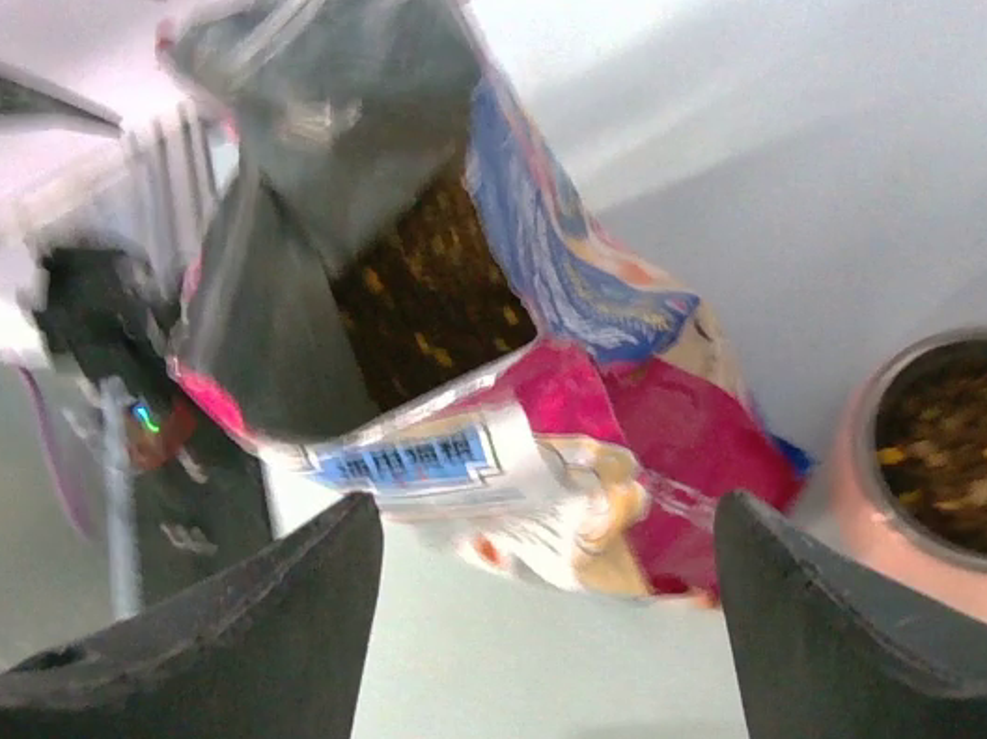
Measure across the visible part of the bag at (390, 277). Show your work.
Actual span ~ 31.6 cm
Edge pixels: (194, 25), (639, 596)
Span in pixels = sqrt((639 - 194)**2 + (596 - 25)**2) = 724 px
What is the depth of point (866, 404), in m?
0.43
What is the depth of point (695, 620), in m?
0.47
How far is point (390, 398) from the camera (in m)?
0.45
